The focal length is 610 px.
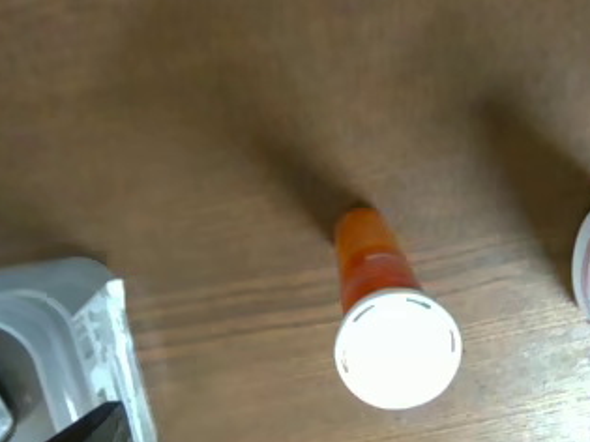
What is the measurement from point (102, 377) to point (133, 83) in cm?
13.1

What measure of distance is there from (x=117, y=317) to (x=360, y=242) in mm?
124

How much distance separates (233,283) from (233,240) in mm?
22

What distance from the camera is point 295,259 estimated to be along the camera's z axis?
301mm

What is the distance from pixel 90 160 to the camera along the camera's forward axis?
0.965 ft

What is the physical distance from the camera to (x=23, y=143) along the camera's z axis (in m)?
0.293

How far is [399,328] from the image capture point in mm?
162

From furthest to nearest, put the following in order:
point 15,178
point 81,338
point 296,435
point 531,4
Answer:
point 296,435 > point 15,178 > point 531,4 > point 81,338

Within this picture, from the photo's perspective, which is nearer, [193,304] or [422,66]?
[422,66]

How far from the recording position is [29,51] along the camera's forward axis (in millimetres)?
284

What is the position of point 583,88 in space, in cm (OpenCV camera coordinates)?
(13.7, -6.3, 27.7)

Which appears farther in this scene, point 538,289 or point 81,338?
point 538,289

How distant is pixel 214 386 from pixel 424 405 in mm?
110

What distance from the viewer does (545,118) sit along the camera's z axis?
0.281m

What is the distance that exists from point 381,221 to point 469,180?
5.0 cm

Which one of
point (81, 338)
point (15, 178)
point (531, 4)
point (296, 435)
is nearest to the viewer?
point (81, 338)

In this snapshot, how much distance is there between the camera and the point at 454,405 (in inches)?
12.41

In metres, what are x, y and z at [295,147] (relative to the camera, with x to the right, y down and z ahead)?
(0.001, -0.035, 0.289)

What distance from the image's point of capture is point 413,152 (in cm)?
28.7

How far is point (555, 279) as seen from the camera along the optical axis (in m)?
0.298

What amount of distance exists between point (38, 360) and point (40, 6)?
16.1 cm

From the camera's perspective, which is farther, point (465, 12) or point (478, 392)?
point (478, 392)

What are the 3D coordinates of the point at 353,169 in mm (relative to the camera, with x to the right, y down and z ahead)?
(28, -25, 290)
